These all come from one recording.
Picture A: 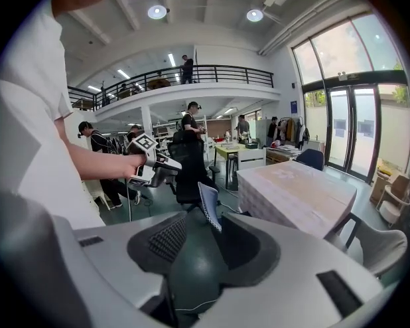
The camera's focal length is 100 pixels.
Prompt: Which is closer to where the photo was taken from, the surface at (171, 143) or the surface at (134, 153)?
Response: surface at (134, 153)

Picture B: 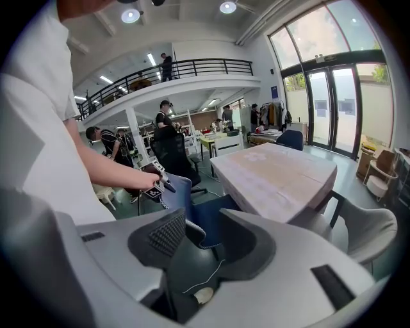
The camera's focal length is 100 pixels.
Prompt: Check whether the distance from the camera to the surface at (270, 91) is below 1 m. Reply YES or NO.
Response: NO.

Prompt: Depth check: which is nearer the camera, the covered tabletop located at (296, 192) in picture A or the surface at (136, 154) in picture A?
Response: surface at (136, 154) in picture A

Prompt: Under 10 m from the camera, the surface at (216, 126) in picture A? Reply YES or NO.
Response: YES.

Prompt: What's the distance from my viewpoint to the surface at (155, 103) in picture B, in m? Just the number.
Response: 3.590

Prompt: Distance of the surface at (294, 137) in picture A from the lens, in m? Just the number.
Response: 2.712

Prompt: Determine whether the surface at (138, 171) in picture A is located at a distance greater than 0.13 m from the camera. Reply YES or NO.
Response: YES.

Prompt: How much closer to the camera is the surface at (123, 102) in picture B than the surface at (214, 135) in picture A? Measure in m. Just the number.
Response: 2.833

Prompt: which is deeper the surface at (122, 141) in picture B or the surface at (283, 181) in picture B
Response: surface at (122, 141) in picture B

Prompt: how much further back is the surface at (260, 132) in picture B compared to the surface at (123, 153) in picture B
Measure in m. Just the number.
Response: 1.739

